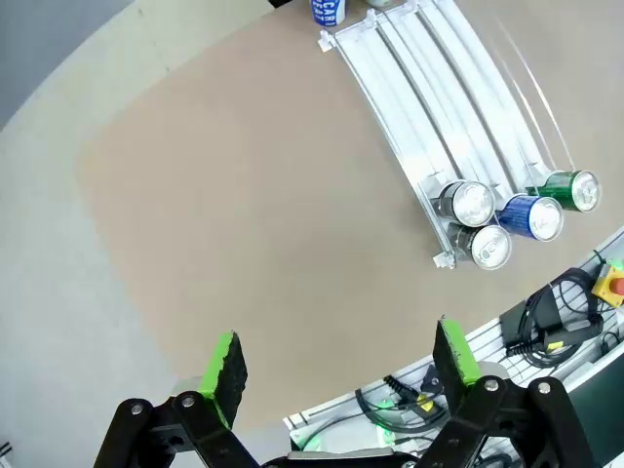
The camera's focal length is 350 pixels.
Which one's further back, the spot at pixel (x=18, y=156) or the red stop button at (x=614, y=285)?
Answer:
The spot at pixel (x=18, y=156) is farther.
In this picture, how far from the camera is the spot at pixel (x=325, y=237) (cm)?
Answer:
Maybe 51.4 centimetres.
What's the z-distance of the spot at pixel (x=277, y=74) from the camera (cm)?
Answer:
Looks like 48.7 centimetres.
Give me the depth of the spot at pixel (x=264, y=297). [cm]
Answer:
About 53.4 centimetres.
The spot at pixel (x=217, y=116) is how far from the camera (cm)?
Answer:
The depth is 50.3 centimetres.
Tell me how far into the scene the spot at pixel (x=204, y=226) sits, measured from the camera. [cm]
Answer:
52.8 centimetres or so.
